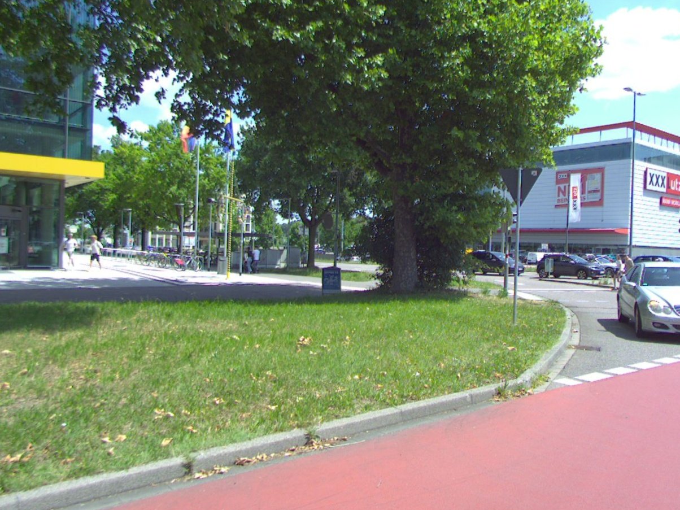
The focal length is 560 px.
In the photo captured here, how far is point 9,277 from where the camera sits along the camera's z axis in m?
22.4

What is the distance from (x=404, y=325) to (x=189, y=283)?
16698 mm

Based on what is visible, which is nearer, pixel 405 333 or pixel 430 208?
pixel 405 333

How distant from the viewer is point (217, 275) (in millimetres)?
29395

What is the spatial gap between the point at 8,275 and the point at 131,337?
1924 cm

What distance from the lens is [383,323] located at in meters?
8.98

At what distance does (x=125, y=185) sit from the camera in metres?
58.6

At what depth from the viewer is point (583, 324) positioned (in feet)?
40.1

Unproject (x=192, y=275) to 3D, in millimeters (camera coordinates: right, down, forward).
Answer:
(-7441, 979, 28572)

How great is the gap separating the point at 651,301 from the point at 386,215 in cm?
902

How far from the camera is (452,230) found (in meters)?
14.8

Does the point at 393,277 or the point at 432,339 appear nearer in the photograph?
the point at 432,339

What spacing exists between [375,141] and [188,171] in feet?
135

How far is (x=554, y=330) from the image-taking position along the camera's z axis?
32.3 ft

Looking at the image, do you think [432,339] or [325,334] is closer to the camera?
[325,334]

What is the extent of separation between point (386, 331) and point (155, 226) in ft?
207

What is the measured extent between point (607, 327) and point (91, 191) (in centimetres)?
6542

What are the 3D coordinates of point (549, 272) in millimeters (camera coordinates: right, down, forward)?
(13196, 1042, 35117)

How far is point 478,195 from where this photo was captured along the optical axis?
15735 mm

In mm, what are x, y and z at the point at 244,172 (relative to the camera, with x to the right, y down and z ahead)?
(-6223, -5164, 36526)

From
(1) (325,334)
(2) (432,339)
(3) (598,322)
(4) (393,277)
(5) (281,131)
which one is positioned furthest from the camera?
(4) (393,277)

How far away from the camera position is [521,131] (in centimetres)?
1512

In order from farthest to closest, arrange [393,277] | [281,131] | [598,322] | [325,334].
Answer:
1. [393,277]
2. [281,131]
3. [598,322]
4. [325,334]
